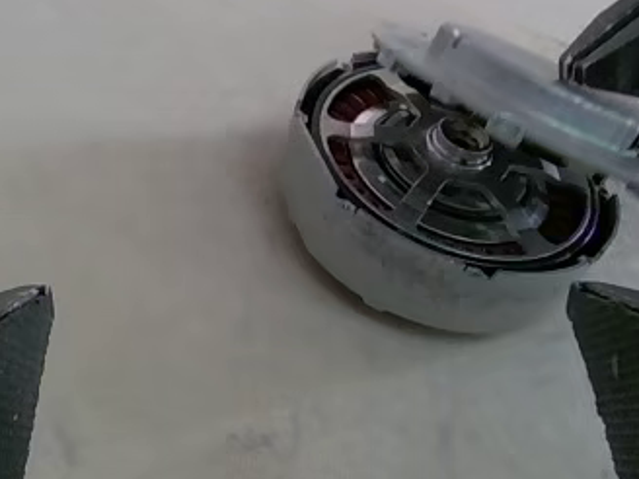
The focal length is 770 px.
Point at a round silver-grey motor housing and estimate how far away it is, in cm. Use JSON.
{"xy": [456, 230], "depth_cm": 18.5}
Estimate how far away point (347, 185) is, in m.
0.187
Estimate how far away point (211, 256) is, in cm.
19.4
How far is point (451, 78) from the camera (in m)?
0.197
